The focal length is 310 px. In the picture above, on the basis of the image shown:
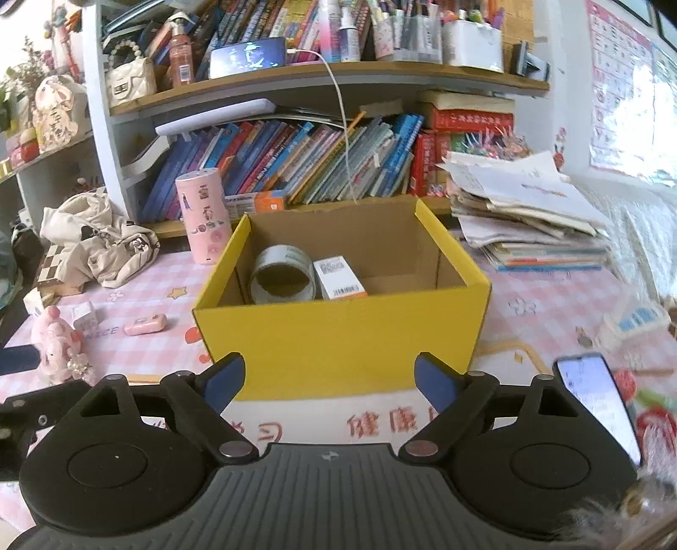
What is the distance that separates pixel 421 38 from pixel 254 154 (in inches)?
15.87

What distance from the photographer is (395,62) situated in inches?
17.56

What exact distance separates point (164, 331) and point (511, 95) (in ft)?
2.710

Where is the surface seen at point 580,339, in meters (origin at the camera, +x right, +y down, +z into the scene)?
(0.334, 0.076, 0.312)

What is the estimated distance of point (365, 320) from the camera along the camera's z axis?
0.240 meters

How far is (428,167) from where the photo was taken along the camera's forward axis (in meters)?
0.631

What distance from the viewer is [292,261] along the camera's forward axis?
36.7 centimetres

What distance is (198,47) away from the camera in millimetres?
464

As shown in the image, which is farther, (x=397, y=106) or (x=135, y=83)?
(x=397, y=106)

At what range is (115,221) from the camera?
546 millimetres

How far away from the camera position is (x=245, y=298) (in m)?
0.369

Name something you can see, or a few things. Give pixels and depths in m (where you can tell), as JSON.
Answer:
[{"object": "white-and-blue tube", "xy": [634, 322]}, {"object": "pink eraser case", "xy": [144, 325], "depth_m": 0.385}, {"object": "phone", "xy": [596, 406]}, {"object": "yellow cardboard box", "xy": [339, 334], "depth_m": 0.247}, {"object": "pink plush toy", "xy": [57, 342], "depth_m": 0.292}, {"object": "small white box", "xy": [84, 315], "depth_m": 0.395}]

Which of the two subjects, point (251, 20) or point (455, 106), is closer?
point (251, 20)

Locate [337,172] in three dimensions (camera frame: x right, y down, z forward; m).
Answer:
(0.021, -0.226, 0.630)

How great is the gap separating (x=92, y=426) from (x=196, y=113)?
792 mm

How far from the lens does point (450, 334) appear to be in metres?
0.254

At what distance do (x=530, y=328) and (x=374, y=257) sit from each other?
24.0 cm
